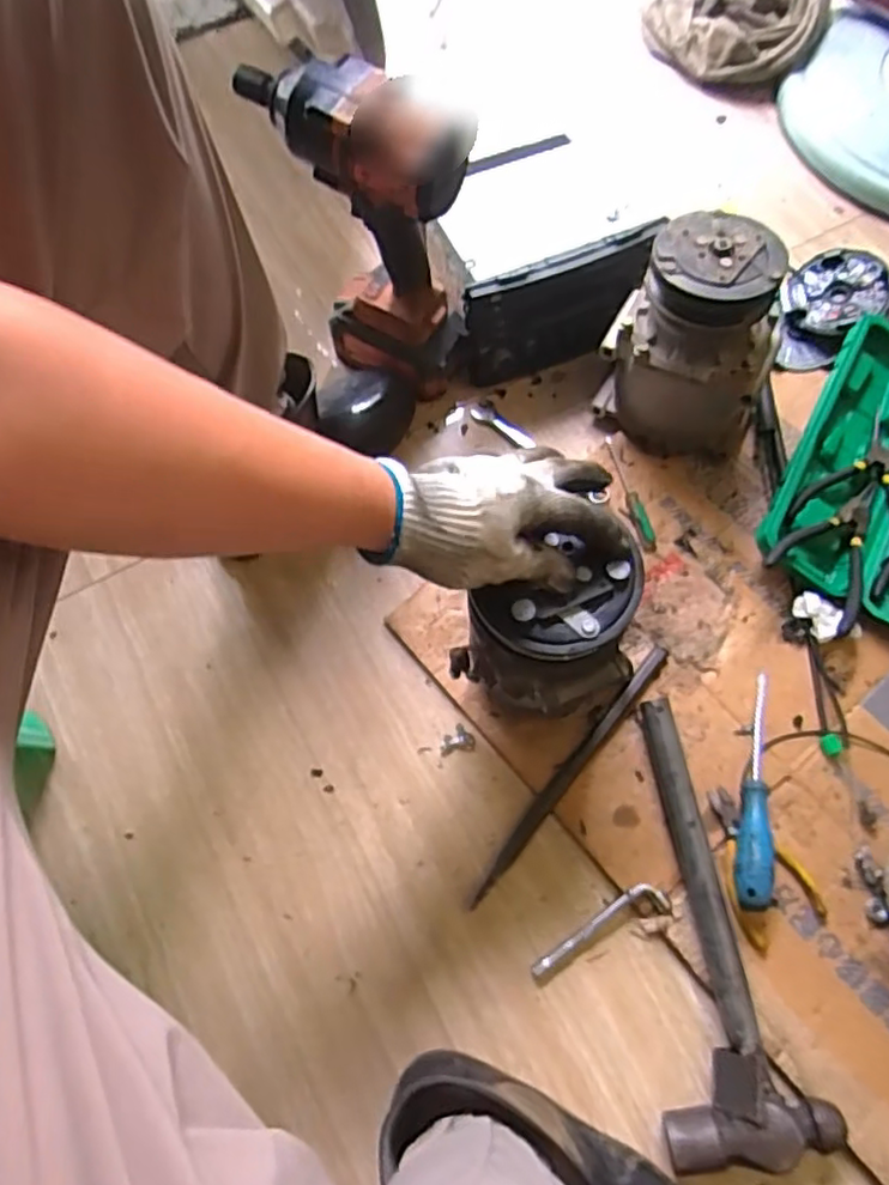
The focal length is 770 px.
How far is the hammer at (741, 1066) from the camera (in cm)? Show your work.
Edge pixels: (640, 703), (828, 1153)
Physical size across the view ≈ 37.1 cm
Size in pixels = √((828 − 640)² + (1153 − 703)²) = 488 px
Distance = focal length × physical size ÷ size in pixels = 770 × 37.1 ÷ 488 = 58.5 cm
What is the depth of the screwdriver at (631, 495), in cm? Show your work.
Edge pixels: (605, 441), (655, 551)
Physical size across the view ≈ 11.7 cm
Size in pixels = √((655 − 605)² + (551 − 441)²) = 121 px
Distance = focal length × physical size ÷ size in pixels = 770 × 11.7 ÷ 121 = 74.5 cm
